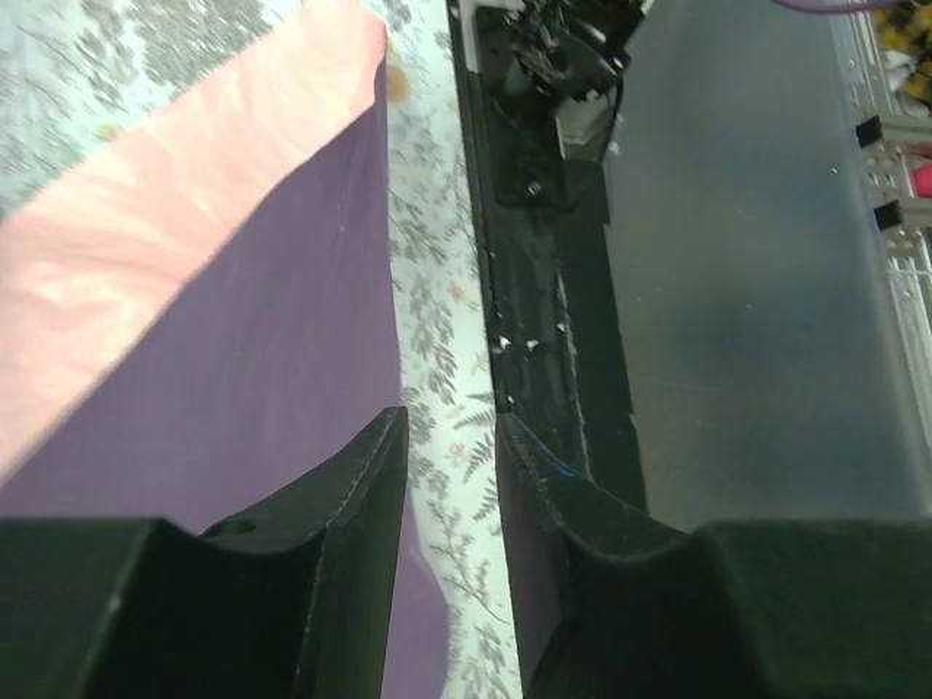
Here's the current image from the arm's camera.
Question: What's the forward offset of the lilac sheet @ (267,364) from the fingertips along the tool axis (cm)?
Answer: 17.3 centimetres

Question: Looking at this frame, should the TCP go left to align with the lilac sheet?
Answer: yep

